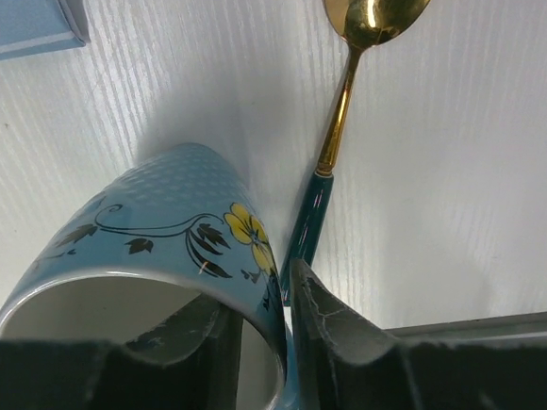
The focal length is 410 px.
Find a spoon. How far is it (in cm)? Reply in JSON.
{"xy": [371, 17], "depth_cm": 14.9}
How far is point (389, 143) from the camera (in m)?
0.188
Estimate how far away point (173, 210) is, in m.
0.120
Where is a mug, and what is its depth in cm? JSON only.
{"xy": [162, 242], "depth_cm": 10.6}
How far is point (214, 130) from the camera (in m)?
0.182
